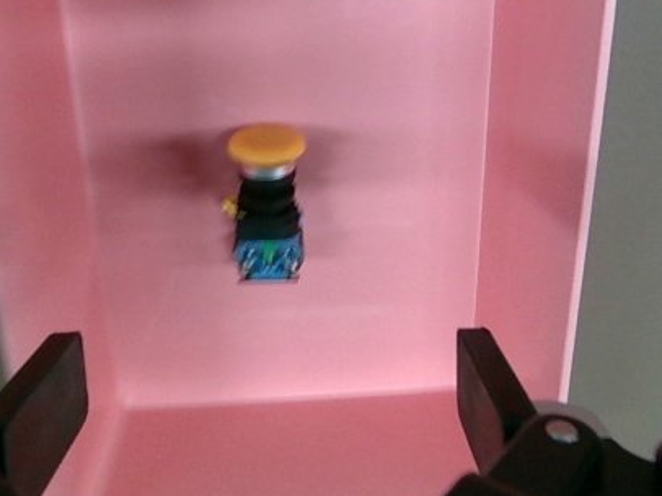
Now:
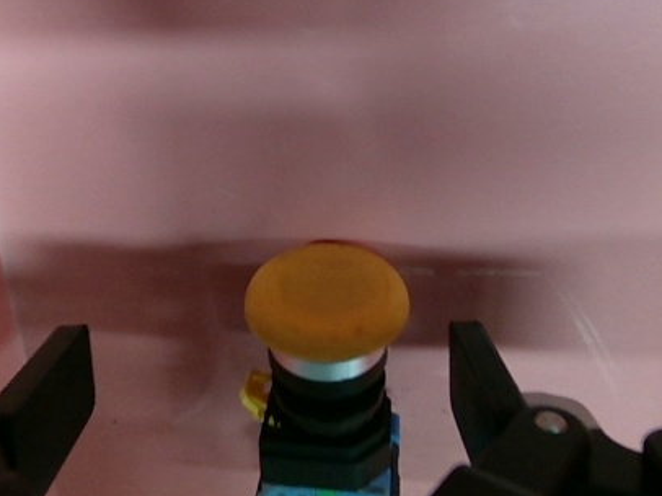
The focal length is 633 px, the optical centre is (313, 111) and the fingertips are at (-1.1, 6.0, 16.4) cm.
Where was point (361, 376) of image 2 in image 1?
[285, 177]
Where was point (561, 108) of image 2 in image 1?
[369, 55]
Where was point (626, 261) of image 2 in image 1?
[404, 132]
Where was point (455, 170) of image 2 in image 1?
[321, 87]
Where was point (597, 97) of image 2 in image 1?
[385, 49]
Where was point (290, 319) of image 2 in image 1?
[249, 155]
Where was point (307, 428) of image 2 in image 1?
[259, 210]
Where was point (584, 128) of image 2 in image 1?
[380, 64]
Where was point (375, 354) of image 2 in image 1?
[291, 166]
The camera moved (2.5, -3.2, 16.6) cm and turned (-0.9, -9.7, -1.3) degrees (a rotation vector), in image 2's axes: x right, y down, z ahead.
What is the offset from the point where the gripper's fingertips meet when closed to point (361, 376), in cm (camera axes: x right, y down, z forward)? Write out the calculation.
In image 1: (285, 177)
Lens distortion: small
Without the rotation = (285, 177) rotated by (0.9, 9.7, 1.3) degrees = (391, 168)
Parallax in y = 168 - 376 = -208 px
Pixels from centre = 168 - 111 = 57 px
Depth = (focal length * move down - pixels from centre * move ahead) / parallax = (633 * (-3.2) - 57 * 16.6) / (-208) = (-2025.6 - 946.2) / (-208) = -2971.8 / (-208) = 14.3 cm
Right of the camera = (x - centre x) * depth / focal length = (361 - 313) * 14.3 / 633 = 1.1 cm
Down from the camera = (y - centre y) * depth / focal length = (376 - 111) * 14.3 / 633 = 6.0 cm
From the fingertips = (right, down, depth) - fingertips = (1.1, 6.0, 14.3) - (-1.1, 6.0, 16.4) = (2.2, 0.0, -2.1) cm
Between the fingers? maybe
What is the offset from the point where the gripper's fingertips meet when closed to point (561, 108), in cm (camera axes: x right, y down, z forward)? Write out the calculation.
In image 1: (369, 55)
Lens distortion: small
Without the rotation = (369, 55) rotated by (0.9, 9.7, 1.3) degrees = (481, 46)
Parallax in x = 481 - 561 = -80 px
Pixels from centre = 481 - 313 = 168 px
Depth = (focal length * move right - pixels from centre * move ahead) / parallax = (633 * 2.5 - 168 * 16.6) / (-80) = (1582.5 - 2788.8) / (-80) = -1206.3 / (-80) = 15.1 cm
Right of the camera = (x - centre x) * depth / focal length = (561 - 313) * 15.1 / 633 = 5.9 cm
Down from the camera = (y - centre y) * depth / focal length = (108 - 111) * 15.1 / 633 = -0.1 cm
From the fingertips = (right, down, depth) - fingertips = (5.9, -0.1, 15.1) - (-1.1, 6.0, 16.4) = (7.0, -6.1, -1.3) cm
Between the fingers? no
